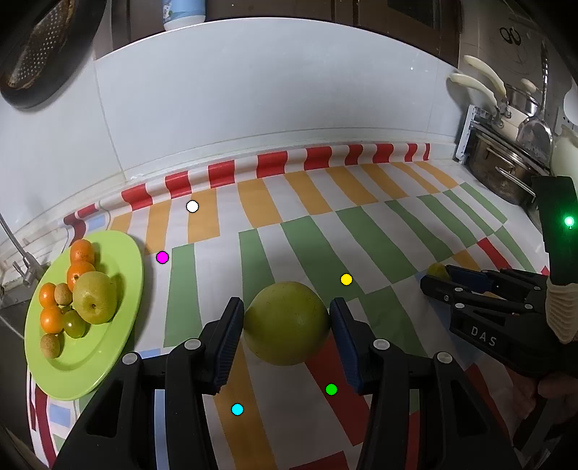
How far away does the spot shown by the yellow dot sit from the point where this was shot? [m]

0.197m

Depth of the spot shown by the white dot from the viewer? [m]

0.281m

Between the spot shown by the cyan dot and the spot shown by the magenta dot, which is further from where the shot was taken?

the spot shown by the magenta dot

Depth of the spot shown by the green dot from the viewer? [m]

0.130m

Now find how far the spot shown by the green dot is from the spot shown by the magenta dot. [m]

0.210m

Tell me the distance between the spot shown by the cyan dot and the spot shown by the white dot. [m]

0.250m

